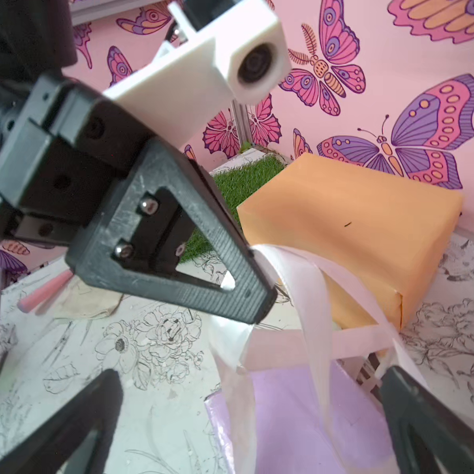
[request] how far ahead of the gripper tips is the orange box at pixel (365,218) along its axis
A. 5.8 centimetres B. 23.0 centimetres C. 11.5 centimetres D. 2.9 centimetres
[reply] B. 23.0 centimetres
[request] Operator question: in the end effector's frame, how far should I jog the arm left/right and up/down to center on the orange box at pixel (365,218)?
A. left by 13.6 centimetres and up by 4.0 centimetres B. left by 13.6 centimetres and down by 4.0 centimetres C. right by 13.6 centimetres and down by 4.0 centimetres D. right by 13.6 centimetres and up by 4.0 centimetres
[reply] C. right by 13.6 centimetres and down by 4.0 centimetres
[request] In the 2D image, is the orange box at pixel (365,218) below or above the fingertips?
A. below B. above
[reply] B. above
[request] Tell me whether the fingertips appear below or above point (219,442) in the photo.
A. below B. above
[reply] B. above
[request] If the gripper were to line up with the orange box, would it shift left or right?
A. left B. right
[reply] B. right
